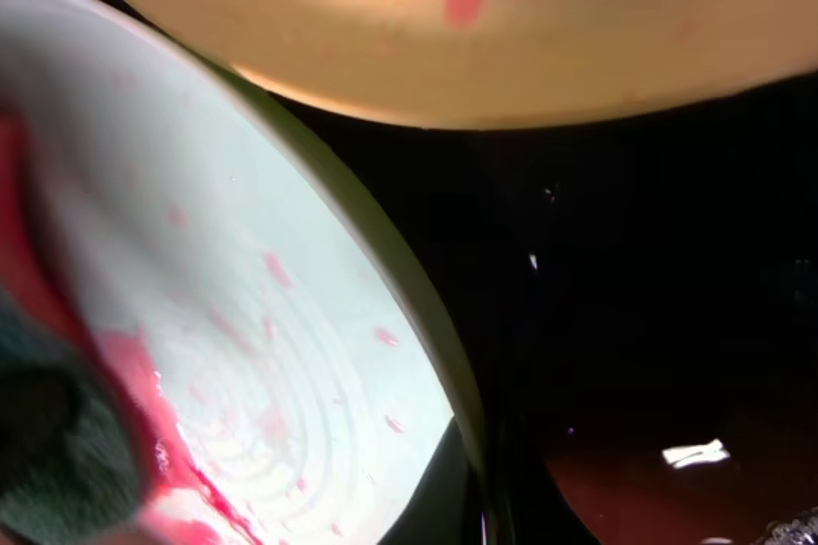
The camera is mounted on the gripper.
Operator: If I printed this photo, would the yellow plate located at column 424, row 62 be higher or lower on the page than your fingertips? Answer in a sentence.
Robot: In the photo, the yellow plate located at column 424, row 62 appears higher than the fingertips.
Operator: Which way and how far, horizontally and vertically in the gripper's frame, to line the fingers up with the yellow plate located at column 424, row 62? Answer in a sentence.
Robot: Aligning the claw with the yellow plate located at column 424, row 62 in the end effector's frame takes 0.7 cm to the left and 6.9 cm up.
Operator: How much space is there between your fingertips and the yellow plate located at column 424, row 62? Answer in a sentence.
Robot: The yellow plate is located 7.0 cm from the end effector's fingertips.
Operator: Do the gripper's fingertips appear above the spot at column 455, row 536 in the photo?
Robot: Yes.
